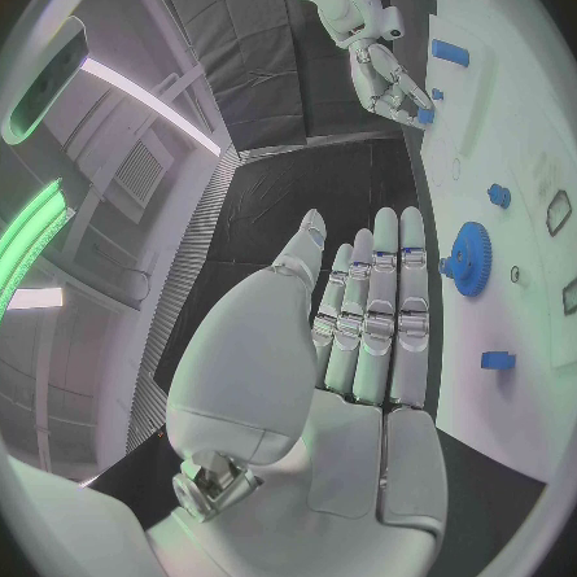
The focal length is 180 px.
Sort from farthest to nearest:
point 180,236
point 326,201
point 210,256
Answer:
point 180,236, point 210,256, point 326,201

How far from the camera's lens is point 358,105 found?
83.4 centimetres

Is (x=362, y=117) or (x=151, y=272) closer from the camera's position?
(x=362, y=117)

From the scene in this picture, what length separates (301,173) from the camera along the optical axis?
101.1 centimetres

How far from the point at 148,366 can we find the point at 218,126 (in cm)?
270.0

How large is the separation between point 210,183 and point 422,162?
182.9cm

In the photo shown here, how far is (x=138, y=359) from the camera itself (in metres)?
1.27

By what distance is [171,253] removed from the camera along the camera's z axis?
60.07 inches

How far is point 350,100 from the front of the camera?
82.6 centimetres

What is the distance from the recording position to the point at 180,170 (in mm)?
1901

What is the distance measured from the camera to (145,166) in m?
1.51

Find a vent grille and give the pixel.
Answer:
(138,173)

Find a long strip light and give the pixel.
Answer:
(151, 103)

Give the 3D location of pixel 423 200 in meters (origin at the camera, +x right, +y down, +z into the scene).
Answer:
(0.256, -0.133, 0.262)

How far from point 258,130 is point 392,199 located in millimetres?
974

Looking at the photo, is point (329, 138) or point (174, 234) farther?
point (174, 234)

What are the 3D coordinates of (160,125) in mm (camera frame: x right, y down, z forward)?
(-1621, -1640, 1511)

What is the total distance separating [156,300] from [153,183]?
1220 millimetres

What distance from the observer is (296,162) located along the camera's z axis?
1060mm
